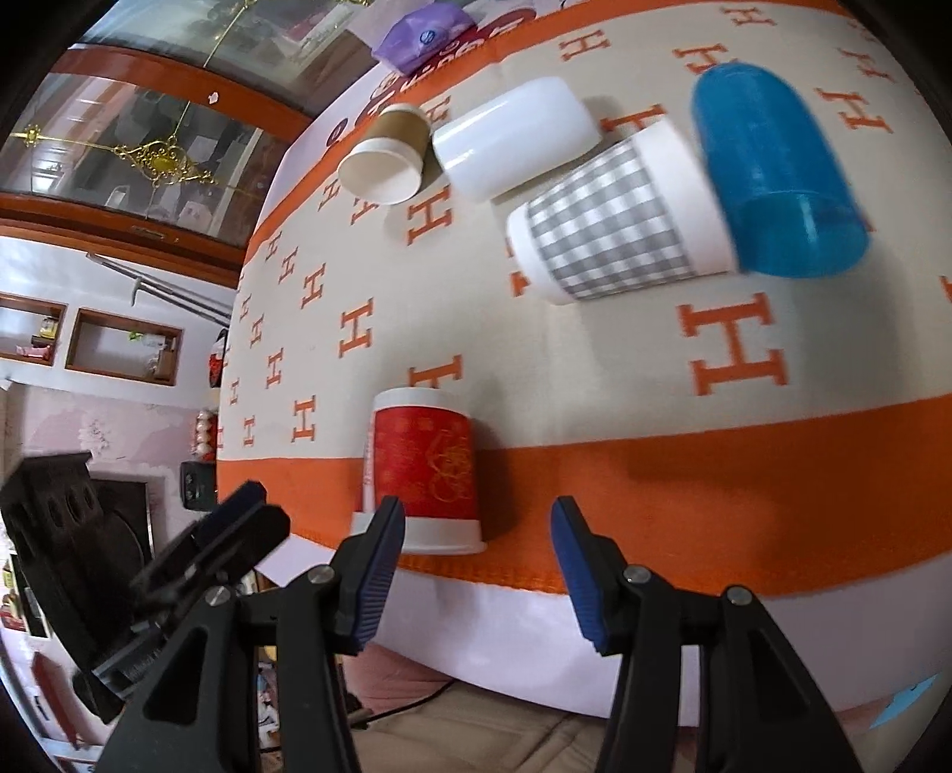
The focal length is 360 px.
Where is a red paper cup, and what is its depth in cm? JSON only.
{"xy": [417, 452], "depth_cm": 16.4}
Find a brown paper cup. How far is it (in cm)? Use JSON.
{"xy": [381, 170], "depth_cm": 25.0}
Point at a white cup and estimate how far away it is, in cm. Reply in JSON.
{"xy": [534, 127], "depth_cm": 15.5}
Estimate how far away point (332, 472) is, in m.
0.290
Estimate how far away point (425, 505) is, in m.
0.155
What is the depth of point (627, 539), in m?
0.151
